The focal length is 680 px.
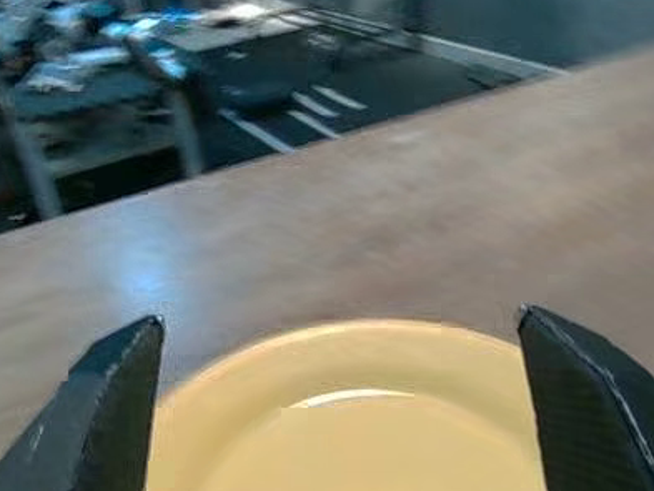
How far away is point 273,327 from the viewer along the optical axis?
0.37m

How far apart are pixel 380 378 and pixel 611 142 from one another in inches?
13.74

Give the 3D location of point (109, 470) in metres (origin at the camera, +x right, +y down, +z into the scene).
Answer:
(-0.027, 0.027, 0.081)

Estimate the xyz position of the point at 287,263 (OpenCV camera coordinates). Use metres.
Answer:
(-0.026, 0.011, 0.434)

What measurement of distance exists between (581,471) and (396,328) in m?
0.24

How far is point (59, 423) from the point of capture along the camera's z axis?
77 millimetres

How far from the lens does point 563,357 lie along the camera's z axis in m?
0.09

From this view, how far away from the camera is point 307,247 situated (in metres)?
0.45

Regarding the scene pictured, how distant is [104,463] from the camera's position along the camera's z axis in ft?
0.26

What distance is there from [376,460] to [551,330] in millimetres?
189

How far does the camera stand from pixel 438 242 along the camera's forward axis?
0.44 metres

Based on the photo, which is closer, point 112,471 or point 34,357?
point 112,471

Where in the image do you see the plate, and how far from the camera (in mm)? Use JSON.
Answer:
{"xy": [365, 480], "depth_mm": 266}

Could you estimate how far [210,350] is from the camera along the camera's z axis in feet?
1.18

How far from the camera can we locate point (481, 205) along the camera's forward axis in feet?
1.57

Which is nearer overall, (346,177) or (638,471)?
(638,471)

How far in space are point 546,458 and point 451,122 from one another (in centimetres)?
55.3

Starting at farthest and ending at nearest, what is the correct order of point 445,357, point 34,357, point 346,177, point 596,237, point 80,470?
1. point 346,177
2. point 596,237
3. point 34,357
4. point 445,357
5. point 80,470
